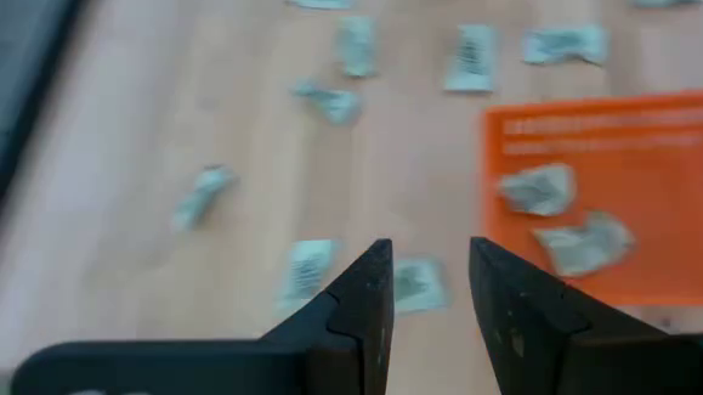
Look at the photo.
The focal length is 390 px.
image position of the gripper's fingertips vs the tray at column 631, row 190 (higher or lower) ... lower
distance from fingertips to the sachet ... 159 mm
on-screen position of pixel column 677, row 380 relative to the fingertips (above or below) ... below
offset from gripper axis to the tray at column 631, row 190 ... 145 mm to the right, then 37 mm down
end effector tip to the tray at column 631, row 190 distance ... 206 mm
